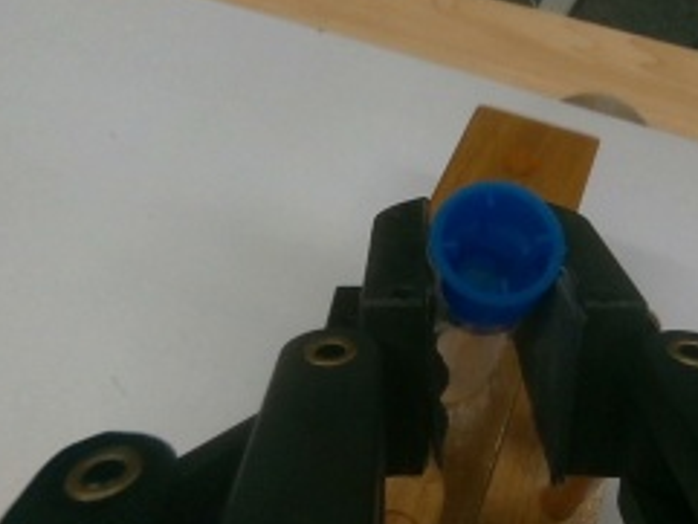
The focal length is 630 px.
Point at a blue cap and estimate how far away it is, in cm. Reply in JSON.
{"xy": [496, 233], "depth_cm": 9.2}
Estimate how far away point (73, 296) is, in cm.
23.6
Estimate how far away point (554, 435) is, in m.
0.080
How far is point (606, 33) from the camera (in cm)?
37.0
